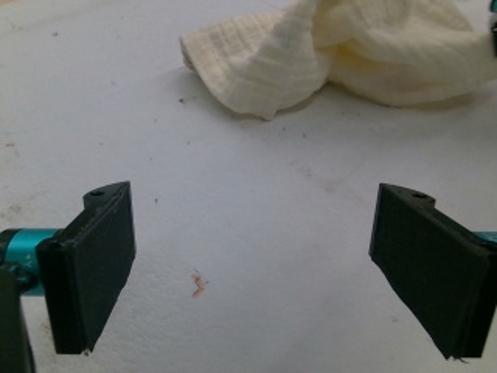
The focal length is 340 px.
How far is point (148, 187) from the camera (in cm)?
19.2
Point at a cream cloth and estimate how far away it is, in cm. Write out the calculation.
Position in the image: (399, 50)
Edge pixels: (192, 67), (491, 40)
Span in pixels = sqrt((491 - 192)**2 + (67 - 40)**2) = 300 px
Actual span ~ 19.0 cm
Distance = focal length * actual span / span in pixels = 340 * 19.0 / 300 = 21.5 cm
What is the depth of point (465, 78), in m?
0.220
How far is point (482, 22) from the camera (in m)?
0.329
